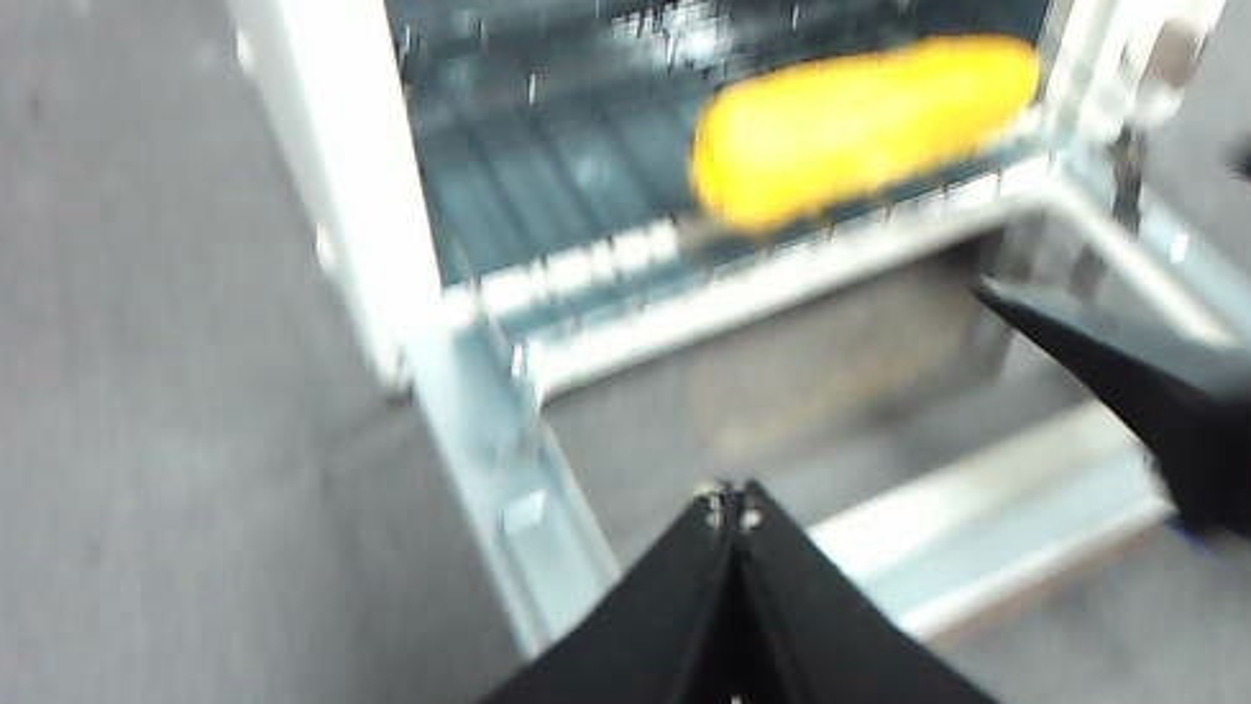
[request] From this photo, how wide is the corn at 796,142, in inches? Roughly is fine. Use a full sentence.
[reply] The corn at 796,142 is approximately 2 inches in width.
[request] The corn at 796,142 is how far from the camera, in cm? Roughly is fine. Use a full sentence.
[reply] Relative to the camera, the corn at 796,142 sits at a depth of 38 centimeters.
